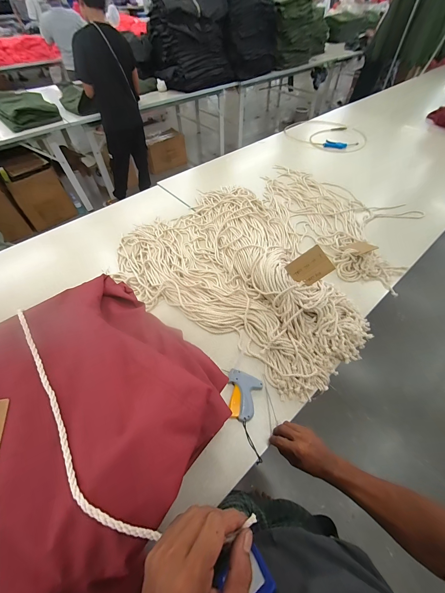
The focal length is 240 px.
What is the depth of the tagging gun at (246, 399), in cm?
64.0
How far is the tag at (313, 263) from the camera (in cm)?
70.9
